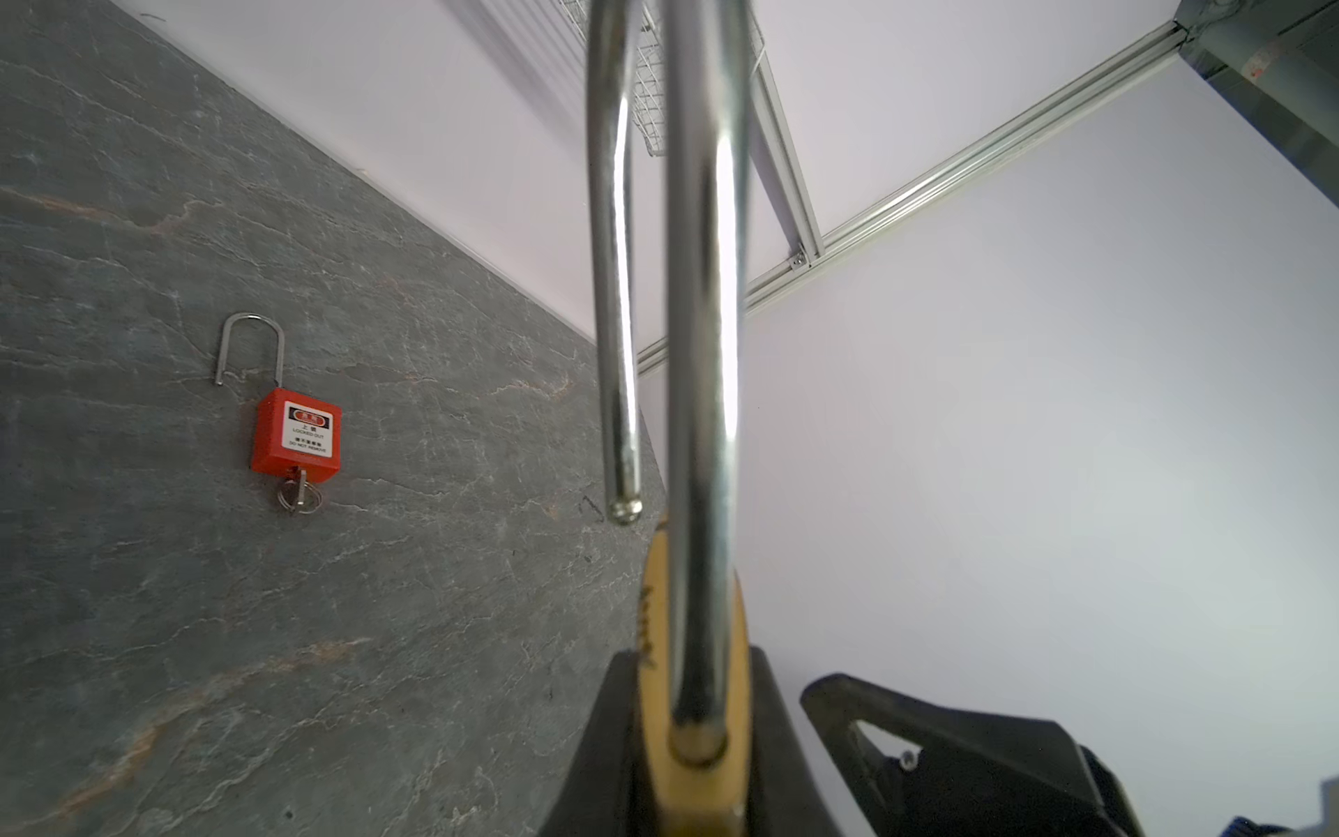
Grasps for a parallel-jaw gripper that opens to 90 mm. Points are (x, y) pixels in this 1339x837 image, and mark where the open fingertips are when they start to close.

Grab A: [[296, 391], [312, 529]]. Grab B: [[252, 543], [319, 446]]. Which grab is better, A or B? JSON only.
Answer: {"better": "A", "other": "finger_hits_object"}

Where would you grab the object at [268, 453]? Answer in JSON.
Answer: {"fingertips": [[229, 444], [344, 467]]}

